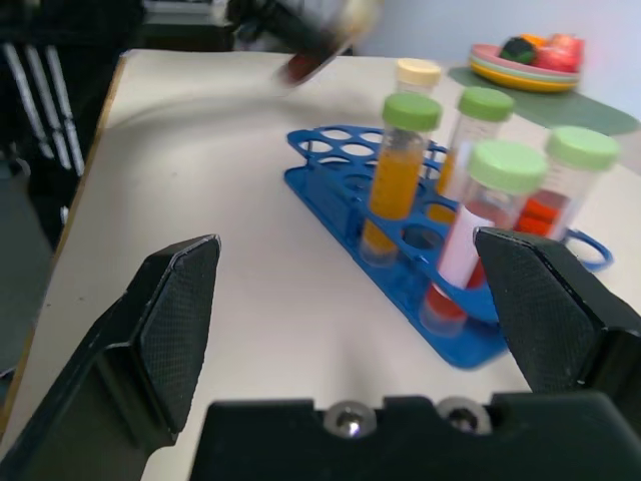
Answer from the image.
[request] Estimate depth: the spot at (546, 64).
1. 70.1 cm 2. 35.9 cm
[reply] 1.
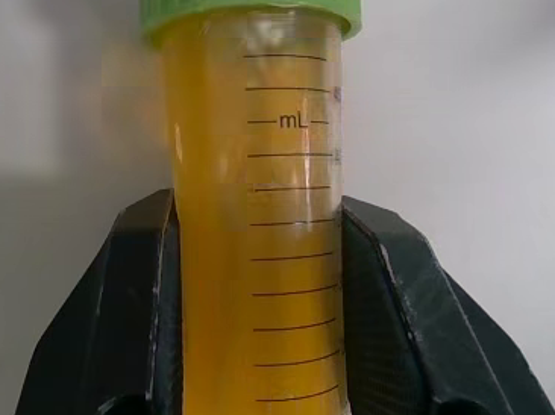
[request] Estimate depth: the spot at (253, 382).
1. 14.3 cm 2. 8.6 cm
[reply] 2.
